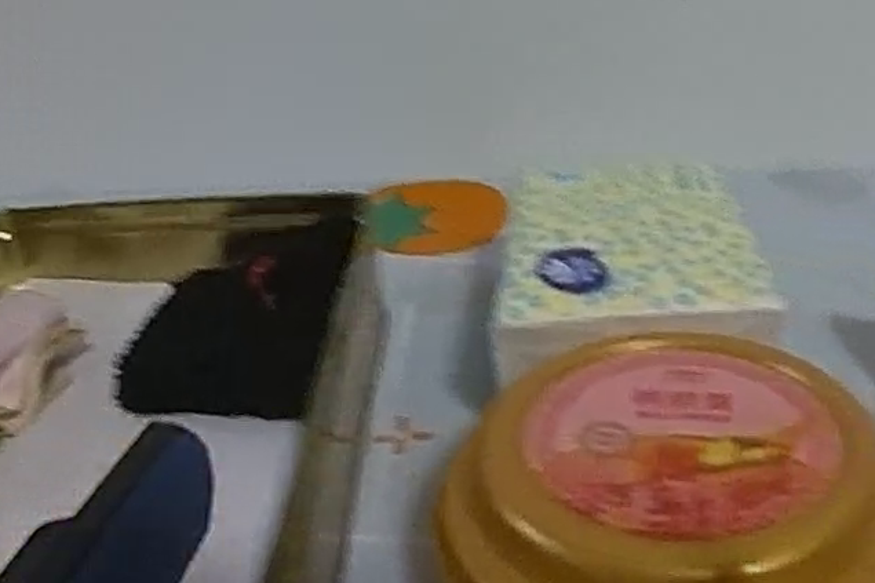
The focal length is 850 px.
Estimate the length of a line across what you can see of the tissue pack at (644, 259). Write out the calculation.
Real size ≈ 9.1 cm
Edge pixels: (499, 283), (756, 241)
Size in pixels = √((756 − 499)² + (283 − 241)²) = 260 px
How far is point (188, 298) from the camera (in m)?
0.30
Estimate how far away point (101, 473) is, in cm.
23.9
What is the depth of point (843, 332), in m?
0.33
